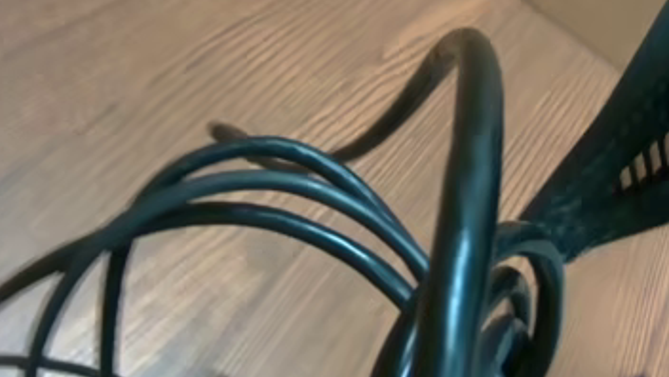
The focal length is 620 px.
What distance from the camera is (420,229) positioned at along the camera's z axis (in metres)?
0.541

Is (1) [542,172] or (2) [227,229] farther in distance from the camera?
(1) [542,172]

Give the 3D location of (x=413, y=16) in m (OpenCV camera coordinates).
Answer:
(0.090, -0.193, 0.710)

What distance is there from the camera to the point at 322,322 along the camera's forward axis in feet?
1.518

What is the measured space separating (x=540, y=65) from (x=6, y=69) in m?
0.553

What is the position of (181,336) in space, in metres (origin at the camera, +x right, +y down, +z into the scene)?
(-0.105, 0.102, 0.427)

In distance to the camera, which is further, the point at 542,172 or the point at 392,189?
the point at 542,172

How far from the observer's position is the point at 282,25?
0.633 m

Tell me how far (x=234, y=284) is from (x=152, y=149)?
13.2cm

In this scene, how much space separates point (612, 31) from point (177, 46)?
1.697ft

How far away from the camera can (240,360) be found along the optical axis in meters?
0.427

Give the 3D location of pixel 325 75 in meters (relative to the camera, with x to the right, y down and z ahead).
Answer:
(-0.007, -0.109, 0.613)

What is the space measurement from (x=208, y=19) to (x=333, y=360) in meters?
0.348

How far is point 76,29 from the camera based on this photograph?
55.3cm

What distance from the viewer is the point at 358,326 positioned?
46.9 centimetres

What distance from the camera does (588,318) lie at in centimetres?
53.8

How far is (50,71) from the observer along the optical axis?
52.0 centimetres

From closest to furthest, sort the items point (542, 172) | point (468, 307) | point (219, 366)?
point (468, 307) → point (219, 366) → point (542, 172)

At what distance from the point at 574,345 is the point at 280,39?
0.398 metres

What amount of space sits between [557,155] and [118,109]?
435mm

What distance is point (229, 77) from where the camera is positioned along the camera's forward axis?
1.883ft

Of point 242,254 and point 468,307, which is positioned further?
point 242,254

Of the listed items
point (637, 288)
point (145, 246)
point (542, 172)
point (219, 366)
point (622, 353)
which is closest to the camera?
point (219, 366)
